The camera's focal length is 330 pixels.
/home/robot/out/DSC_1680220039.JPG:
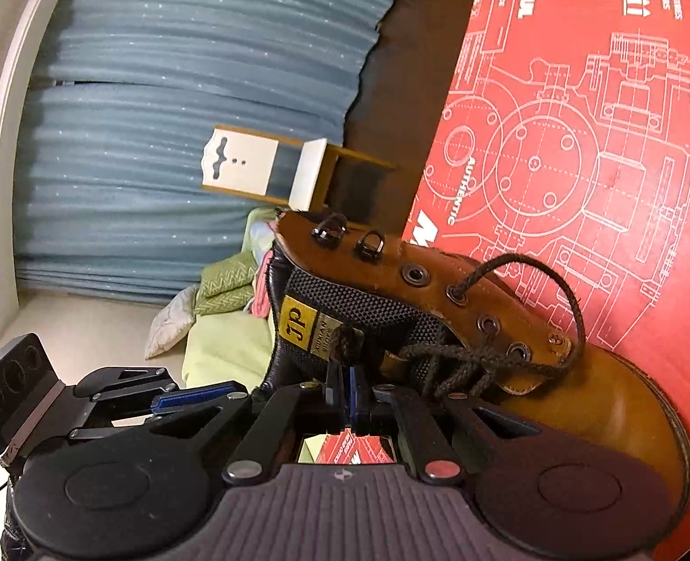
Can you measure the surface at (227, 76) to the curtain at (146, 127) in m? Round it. Roughly 0.6 m in a straight line.
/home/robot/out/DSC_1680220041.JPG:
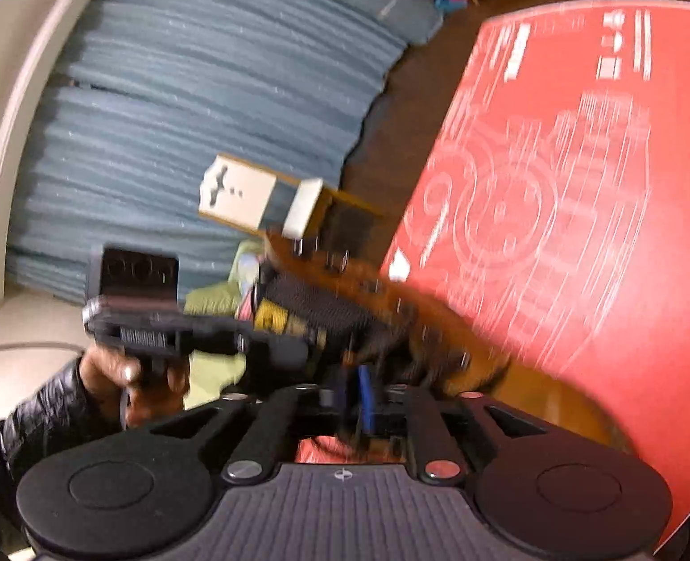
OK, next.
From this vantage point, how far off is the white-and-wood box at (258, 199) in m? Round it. Approximately 1.8 m.
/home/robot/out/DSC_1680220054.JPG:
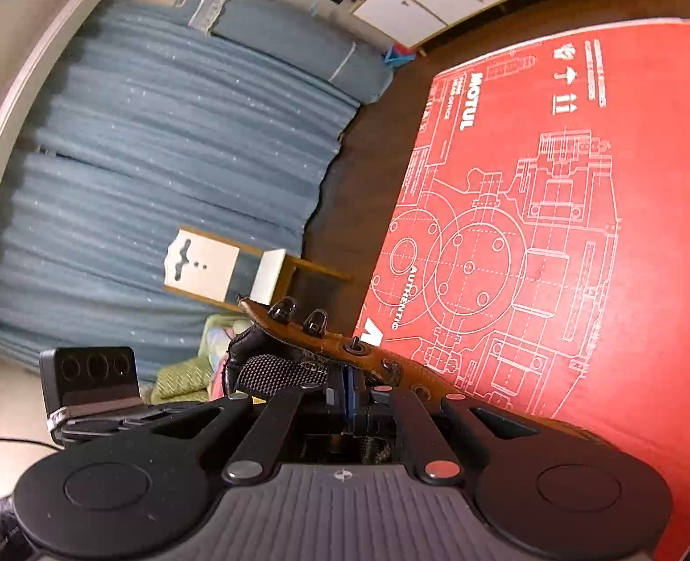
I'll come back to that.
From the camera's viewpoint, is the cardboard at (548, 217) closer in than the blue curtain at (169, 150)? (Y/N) Y
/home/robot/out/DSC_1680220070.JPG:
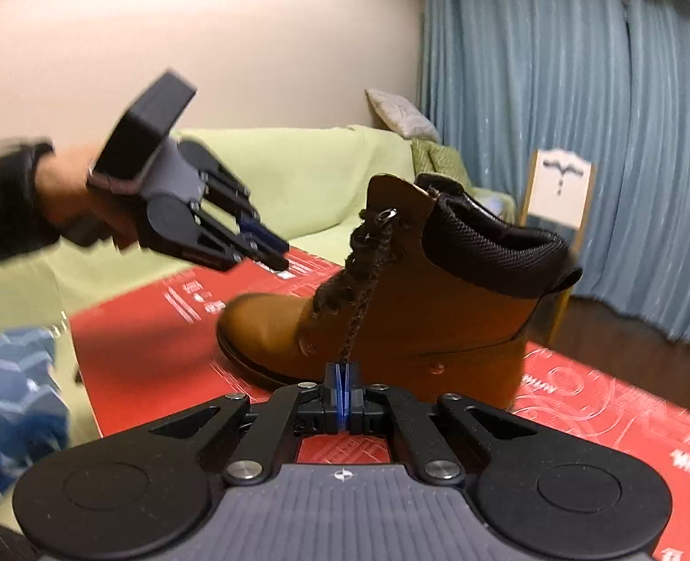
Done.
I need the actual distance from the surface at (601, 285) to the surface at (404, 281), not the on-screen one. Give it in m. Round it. It comes to 2.4 m.
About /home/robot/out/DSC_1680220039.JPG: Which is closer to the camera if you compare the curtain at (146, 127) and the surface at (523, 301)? That would be the surface at (523, 301).
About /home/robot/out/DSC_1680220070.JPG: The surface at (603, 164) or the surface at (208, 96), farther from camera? The surface at (603, 164) is the farther one.
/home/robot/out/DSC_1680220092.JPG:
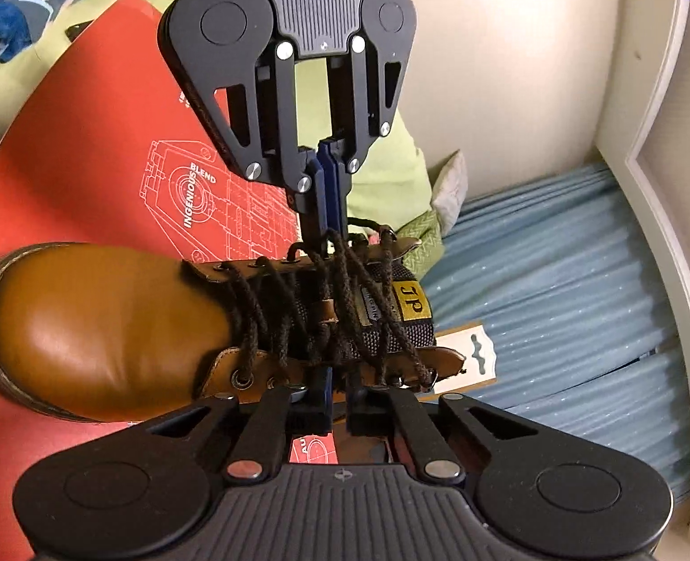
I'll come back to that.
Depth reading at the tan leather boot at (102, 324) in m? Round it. Looks like 0.1 m.
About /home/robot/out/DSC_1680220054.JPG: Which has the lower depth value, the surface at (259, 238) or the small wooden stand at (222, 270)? The small wooden stand at (222, 270) is closer.
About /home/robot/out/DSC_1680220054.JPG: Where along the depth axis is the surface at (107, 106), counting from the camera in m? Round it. The camera is 1.7 m from the surface at (107, 106).
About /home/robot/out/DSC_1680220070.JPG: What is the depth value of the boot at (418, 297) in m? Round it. The depth is 0.2 m.
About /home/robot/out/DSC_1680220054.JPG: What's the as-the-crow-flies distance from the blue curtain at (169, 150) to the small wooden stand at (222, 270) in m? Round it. Around 1.0 m, point to point.
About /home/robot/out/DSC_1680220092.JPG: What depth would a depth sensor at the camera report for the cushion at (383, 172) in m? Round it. It's roughly 1.5 m from the lens.
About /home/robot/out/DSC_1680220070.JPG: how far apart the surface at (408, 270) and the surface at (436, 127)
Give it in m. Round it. roughly 2.4 m
